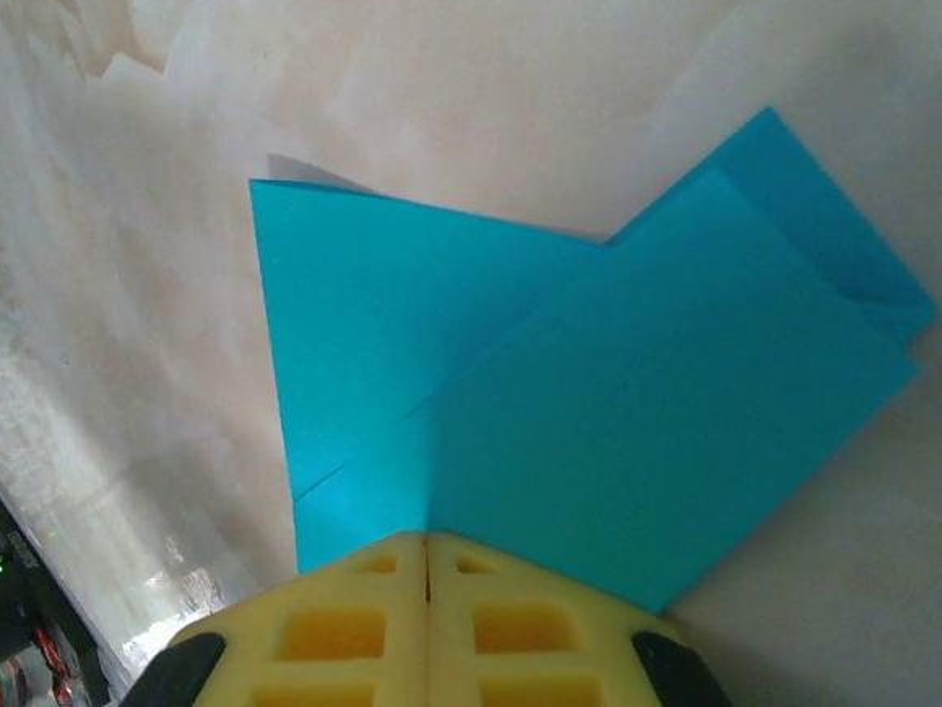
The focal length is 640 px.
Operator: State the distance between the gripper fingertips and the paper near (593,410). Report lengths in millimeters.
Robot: Around 42mm, I'd say.
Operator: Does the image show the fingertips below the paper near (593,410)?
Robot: Yes.
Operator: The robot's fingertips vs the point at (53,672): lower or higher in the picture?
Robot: In the picture, the robot's fingertips appear higher than the point at (53,672).
